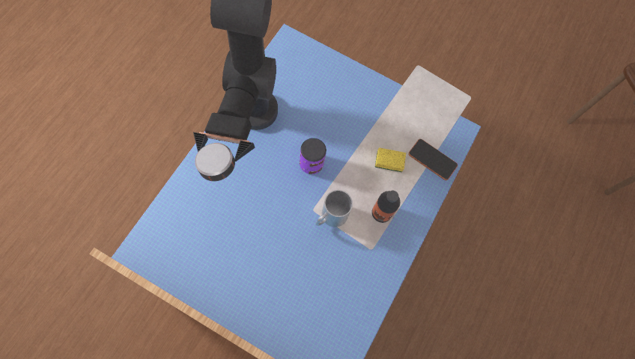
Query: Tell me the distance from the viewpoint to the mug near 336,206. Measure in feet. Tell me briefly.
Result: Maybe 4.9 feet.
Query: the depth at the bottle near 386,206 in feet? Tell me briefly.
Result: Roughly 4.5 feet from the viewpoint.
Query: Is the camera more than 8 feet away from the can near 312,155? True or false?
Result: false
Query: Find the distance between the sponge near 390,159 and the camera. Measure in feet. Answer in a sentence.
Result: I'd estimate 5.0 feet.
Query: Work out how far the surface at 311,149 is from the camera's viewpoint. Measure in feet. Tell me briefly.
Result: Approximately 4.7 feet.
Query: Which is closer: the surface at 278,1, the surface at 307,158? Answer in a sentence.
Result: It's the surface at 307,158.
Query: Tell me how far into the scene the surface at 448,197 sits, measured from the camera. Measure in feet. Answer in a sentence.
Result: It's roughly 7.4 feet from the lens.
